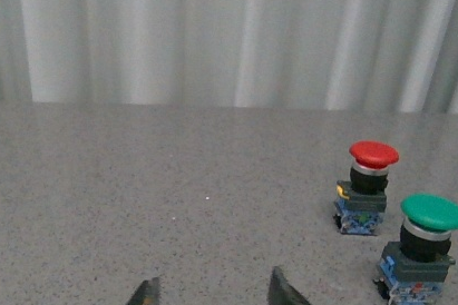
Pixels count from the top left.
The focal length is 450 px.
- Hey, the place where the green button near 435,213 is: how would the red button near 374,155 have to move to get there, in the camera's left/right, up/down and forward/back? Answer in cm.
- Right 0 cm, down 4 cm, back 8 cm
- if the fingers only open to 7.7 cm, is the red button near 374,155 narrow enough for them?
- Yes
